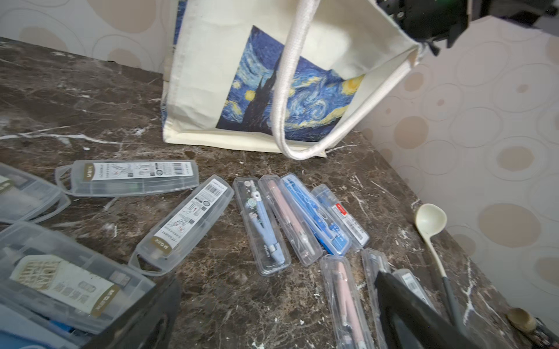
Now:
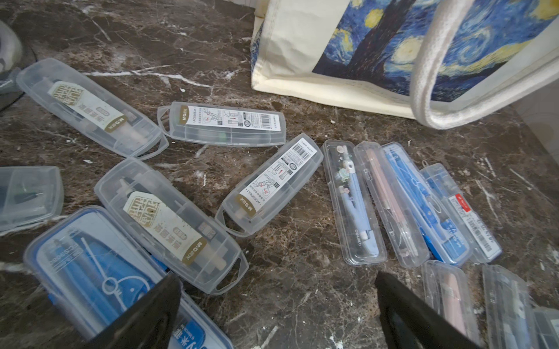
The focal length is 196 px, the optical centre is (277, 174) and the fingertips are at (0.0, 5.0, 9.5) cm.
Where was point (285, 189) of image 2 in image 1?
[200, 224]
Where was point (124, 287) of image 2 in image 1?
out of view
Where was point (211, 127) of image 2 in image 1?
[121, 180]
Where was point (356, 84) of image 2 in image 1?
[254, 134]
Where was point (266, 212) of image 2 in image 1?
[183, 247]
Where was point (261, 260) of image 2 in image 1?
[181, 294]
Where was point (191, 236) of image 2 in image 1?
[101, 286]
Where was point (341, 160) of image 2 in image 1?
[248, 192]
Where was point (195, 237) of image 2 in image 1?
[105, 286]
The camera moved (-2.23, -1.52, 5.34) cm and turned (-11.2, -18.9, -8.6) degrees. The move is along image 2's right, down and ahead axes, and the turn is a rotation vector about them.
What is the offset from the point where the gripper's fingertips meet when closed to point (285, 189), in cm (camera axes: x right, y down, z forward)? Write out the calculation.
In image 1: (200, 224)
Lens distortion: small
Without the rotation = (200, 224) rotated by (11.2, 18.9, 8.6) degrees = (266, 176)
Parallax in x = 266 - 285 = -19 px
Pixels from centre = 266 - 277 = -11 px
Depth = (focal length * move right - pixels from centre * move ahead) / parallax = (196 * (-2.23) - (-11) * 5.34) / (-19) = (-437.08 - (-58.74)) / (-19) = -378.34 / (-19) = 19.9 cm
Right of the camera = (x - centre x) * depth / focal length = (285 - 277) * 19.9 / 196 = 0.8 cm
Down from the camera = (y - centre y) * depth / focal length = (189 - 174) * 19.9 / 196 = 1.5 cm
Offset = (right, down, depth) - fingertips = (0.8, 1.5, 19.9) - (0.0, 5.0, 9.5) = (0.8, -3.5, 10.4) cm
Between the fingers? no
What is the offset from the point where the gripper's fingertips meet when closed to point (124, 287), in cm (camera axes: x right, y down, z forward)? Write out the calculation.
In image 1: out of view, so can't triangulate
Depth by eye ~ 13.7 cm
Right of the camera ~ -10.8 cm
Down from the camera ~ 7.5 cm
Offset = (right, down, depth) - fingertips = (-10.8, 7.5, 13.7) - (0.0, 5.0, 9.5) = (-10.8, 2.5, 4.2) cm
Between the fingers? no
